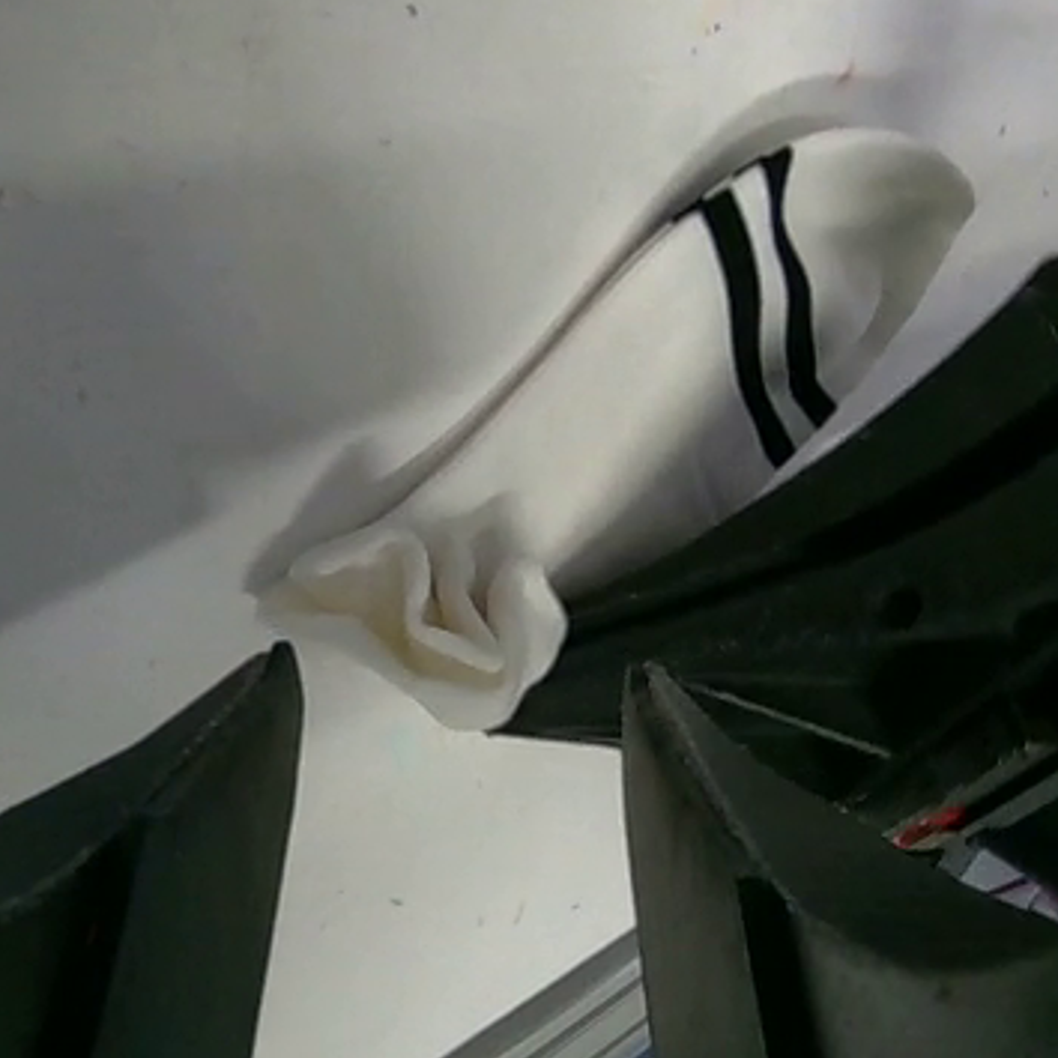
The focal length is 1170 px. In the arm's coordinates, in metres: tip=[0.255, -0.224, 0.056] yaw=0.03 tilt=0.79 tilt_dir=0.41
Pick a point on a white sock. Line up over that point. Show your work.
White sock: at (712, 357)
Going straight down, the gripper lands at: (251, 525)
Error right in the picture ≈ 0.103 m
Error up in the picture ≈ -0.003 m
Picture right, in the arm's axes = (cos(yaw), sin(yaw)) = (cos(0.03), sin(0.03)) = (1.000, 0.030)
Picture up, in the arm's axes = (-sin(yaw), cos(yaw)) = (-0.030, 1.000)
Move = error right × picture right + error up × picture up = 0.103 × (1.000, 0.030) + (-0.003) × (-0.030, 1.000) = (0.103, 0.000) m
New position = tip + move = (0.255, -0.224) + (0.103, 0.000) = (0.358, -0.224) m
Length of the move = √(0.103² + 0.000²) = 0.103 m
Lined up before the move (within 0.02 m)? 0.103 ≥ 0.02, so no
